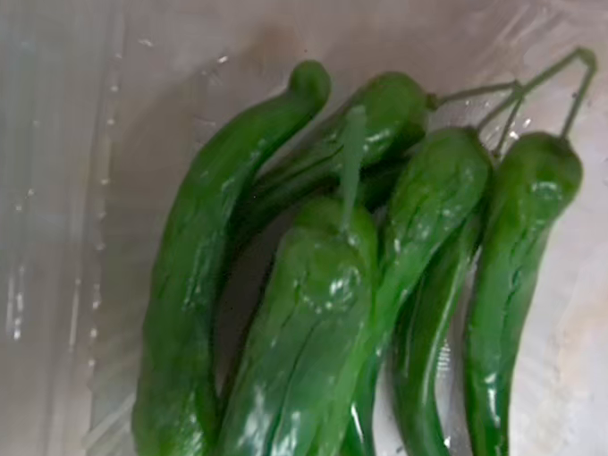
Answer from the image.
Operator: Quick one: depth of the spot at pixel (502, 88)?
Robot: 183 mm
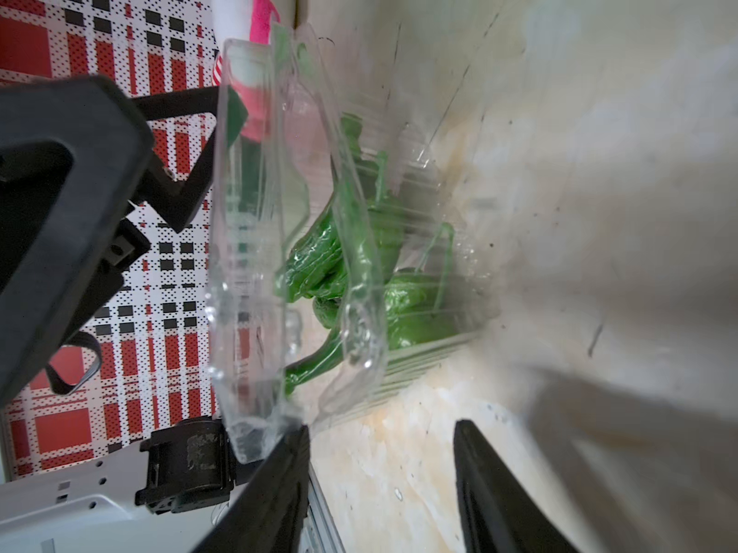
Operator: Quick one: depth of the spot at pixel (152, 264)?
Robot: 596 mm
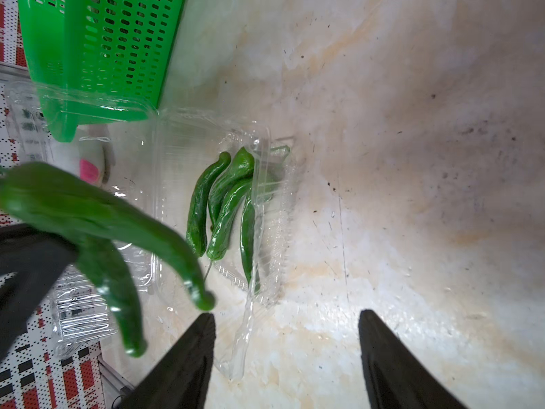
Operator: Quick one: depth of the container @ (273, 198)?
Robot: 199 mm
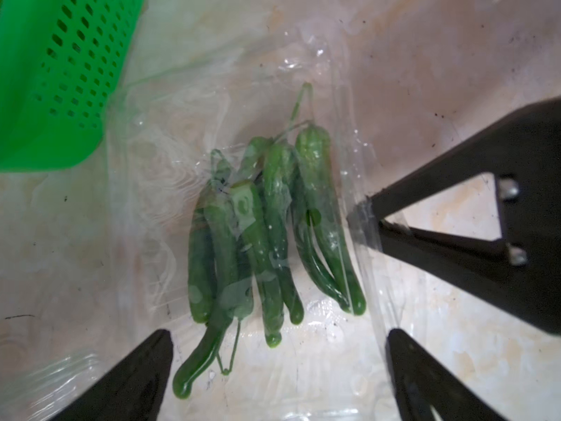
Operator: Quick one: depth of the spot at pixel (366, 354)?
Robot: 181 mm
